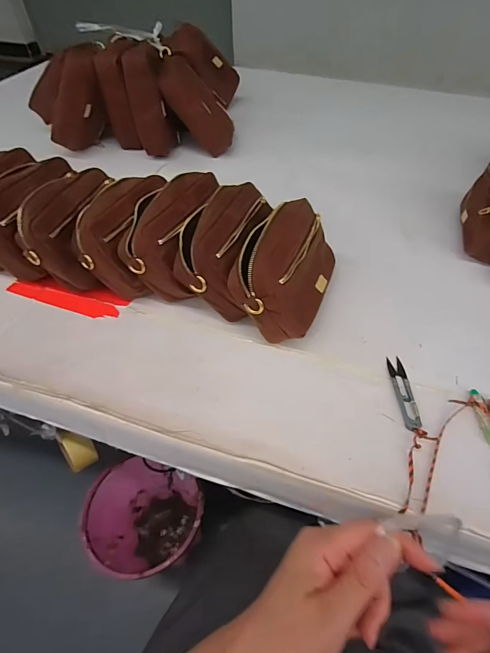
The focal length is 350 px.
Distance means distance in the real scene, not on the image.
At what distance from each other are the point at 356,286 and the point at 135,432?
1.285 feet

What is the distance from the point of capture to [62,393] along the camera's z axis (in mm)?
428

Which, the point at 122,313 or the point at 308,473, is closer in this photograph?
the point at 308,473

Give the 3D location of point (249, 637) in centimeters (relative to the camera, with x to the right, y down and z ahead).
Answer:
(0.3, 19.4, 22.3)

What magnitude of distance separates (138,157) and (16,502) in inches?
53.62

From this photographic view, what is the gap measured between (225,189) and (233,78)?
66.6 cm

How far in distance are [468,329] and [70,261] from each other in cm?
57.8

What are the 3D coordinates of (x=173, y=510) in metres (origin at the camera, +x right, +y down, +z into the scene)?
(-0.212, 0.546, 1.068)

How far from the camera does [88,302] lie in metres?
0.544

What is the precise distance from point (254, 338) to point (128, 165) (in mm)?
578

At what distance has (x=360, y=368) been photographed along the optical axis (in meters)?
0.465

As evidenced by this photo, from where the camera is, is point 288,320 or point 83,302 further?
point 83,302

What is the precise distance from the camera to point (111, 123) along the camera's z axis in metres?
0.834

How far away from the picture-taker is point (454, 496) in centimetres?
35.7

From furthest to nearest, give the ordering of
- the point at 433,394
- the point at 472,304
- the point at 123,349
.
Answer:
the point at 472,304, the point at 123,349, the point at 433,394

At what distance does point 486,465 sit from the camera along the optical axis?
37.2 centimetres

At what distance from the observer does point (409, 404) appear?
0.424 meters

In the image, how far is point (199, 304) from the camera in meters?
0.546

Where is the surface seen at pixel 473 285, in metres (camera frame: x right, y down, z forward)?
(0.374, -0.067, 0.562)

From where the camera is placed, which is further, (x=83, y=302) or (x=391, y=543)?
(x=83, y=302)

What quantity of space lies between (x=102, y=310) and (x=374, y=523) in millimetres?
446

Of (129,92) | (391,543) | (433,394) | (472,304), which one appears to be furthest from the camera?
(129,92)

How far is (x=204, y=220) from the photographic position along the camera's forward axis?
18.42 inches
